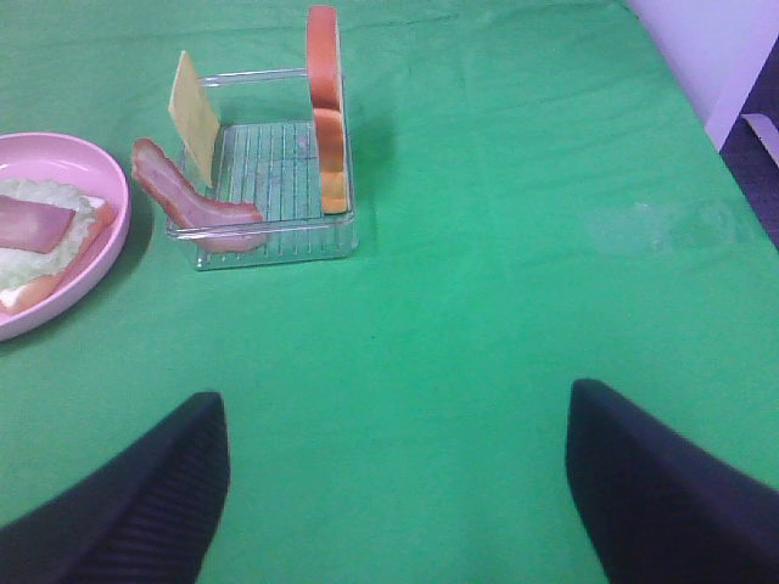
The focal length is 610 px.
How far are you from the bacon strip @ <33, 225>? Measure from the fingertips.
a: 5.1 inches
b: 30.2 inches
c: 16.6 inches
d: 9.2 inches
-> c
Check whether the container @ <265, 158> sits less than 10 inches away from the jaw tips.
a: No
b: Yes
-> a
